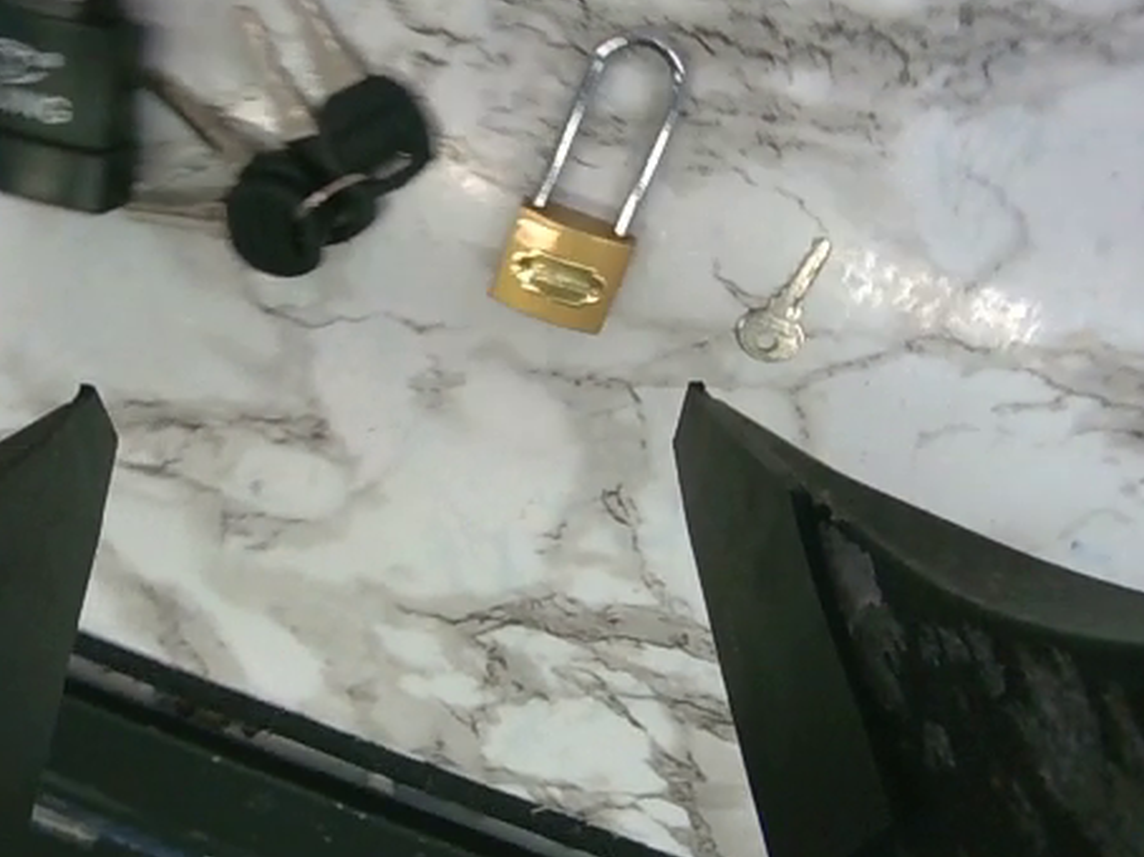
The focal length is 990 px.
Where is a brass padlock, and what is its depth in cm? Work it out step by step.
Pixel: (563, 263)
Endpoints: (542, 317), (655, 34)
Apparent size = √((655 - 542)² + (317 - 34)²) = 305 px
True size ≈ 7.3 cm
Depth = focal length × true size / apparent size = 990 × 7.3 / 305 = 23.7 cm
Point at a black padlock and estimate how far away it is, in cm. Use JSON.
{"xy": [31, 112], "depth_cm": 24.2}
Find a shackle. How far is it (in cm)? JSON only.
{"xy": [623, 41], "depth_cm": 23.0}
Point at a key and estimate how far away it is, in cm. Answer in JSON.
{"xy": [769, 331], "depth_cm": 24.8}
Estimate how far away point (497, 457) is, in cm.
28.0
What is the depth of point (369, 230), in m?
0.26
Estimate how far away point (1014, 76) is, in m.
0.21
